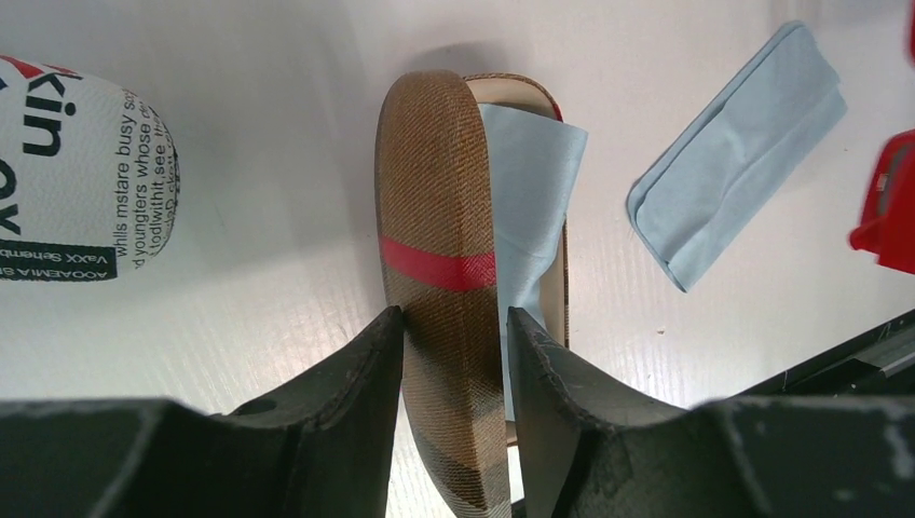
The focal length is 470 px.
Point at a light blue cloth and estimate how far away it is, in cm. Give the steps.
Pixel: (713, 178)
Opposite edges: (650, 250), (822, 58)
Size in pixels = √((822 - 650)² + (250 - 58)²) = 258 px
True size ≈ 13.7 cm
Depth = focal length × true size / size in pixels = 470 × 13.7 / 258 = 25.0 cm
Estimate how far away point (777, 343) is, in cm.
29.7
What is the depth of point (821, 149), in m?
0.262
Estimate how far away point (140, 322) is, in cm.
16.7
